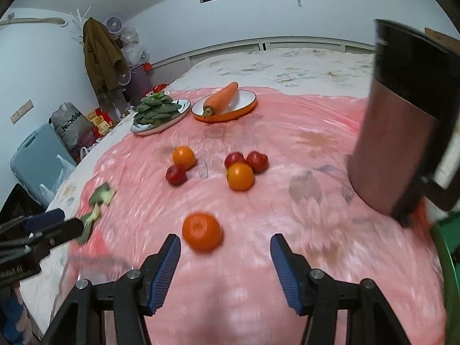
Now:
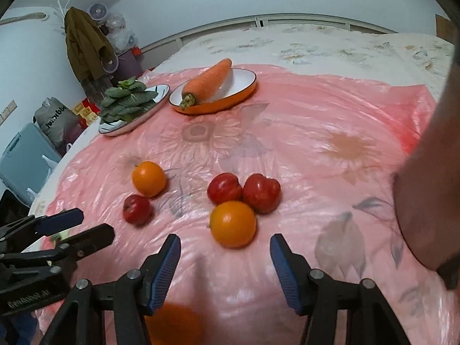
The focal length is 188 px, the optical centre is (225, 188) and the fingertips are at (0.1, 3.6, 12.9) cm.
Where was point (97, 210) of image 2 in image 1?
[140, 179]
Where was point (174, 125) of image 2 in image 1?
[197, 128]
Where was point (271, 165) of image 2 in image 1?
[263, 149]
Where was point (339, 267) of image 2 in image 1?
[304, 197]
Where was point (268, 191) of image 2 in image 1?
[260, 159]
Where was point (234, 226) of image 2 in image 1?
[241, 175]
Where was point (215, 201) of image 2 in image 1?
[229, 166]
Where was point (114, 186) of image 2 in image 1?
[155, 164]
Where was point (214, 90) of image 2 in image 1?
[226, 105]
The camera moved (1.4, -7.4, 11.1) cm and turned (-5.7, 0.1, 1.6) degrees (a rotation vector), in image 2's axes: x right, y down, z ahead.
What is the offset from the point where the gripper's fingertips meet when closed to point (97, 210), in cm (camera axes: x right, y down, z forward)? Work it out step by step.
Match in image 1: (140, 179)
Lens distortion: too large to triangulate
Depth by eye ≈ 20.8 cm
Right of the camera ≈ -17.1 cm
Down from the camera ≈ 2.9 cm
Offset = (right, down, depth) − fingertips = (-17.1, 2.9, 20.8) − (0.1, 3.6, 12.9) = (-17.2, -0.7, 7.9) cm
Between the fingers? no
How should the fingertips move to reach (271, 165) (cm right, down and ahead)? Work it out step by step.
Match in image 1: (263, 149)
Lens distortion: small
With the camera's turn undone = (263, 149) rotated by (5.7, -0.1, -1.6) degrees = (262, 128)
Parallax in y = 128 − 165 = -37 px
Pixels from centre = 128 − 188 = -60 px
Depth = (focal length × move down − pixels from centre × move ahead) ÷ parallax = (188 × (-7.4) − (-60) × 11.1) ÷ (-37) = (-1391.2 − (-666)) ÷ (-37) = -725.2 ÷ (-37) = 19.6 cm
Right of the camera = (x − centre x) × depth ÷ focal length = (271 − 225) × 19.6 ÷ 188 = 4.8 cm
Down from the camera = (y − centre y) × depth ÷ focal length = (165 − 188) × 19.6 ÷ 188 = -2.4 cm
Offset = (right, down, depth) − fingertips = (4.8, -2.4, 19.6) − (0.1, 3.6, 12.9) = (4.7, -6.0, 6.7) cm
Between the fingers? no
